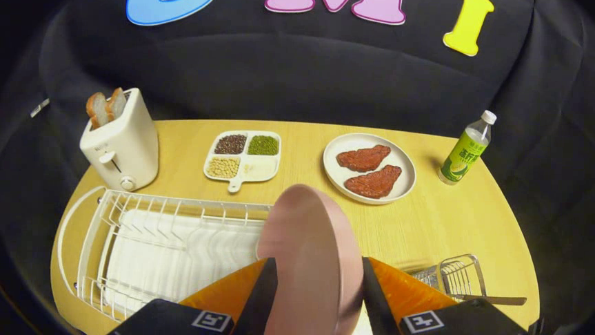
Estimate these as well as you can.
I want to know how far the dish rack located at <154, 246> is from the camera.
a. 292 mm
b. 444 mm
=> a.
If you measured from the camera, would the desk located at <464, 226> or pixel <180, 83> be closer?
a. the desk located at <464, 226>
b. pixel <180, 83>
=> a.
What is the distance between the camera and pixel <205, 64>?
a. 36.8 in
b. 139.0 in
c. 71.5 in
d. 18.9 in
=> d.
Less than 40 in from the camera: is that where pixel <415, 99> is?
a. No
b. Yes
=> b.
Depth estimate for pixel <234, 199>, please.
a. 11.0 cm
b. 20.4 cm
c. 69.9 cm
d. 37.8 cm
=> d.
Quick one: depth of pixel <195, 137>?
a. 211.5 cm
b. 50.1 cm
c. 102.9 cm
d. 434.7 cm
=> b.
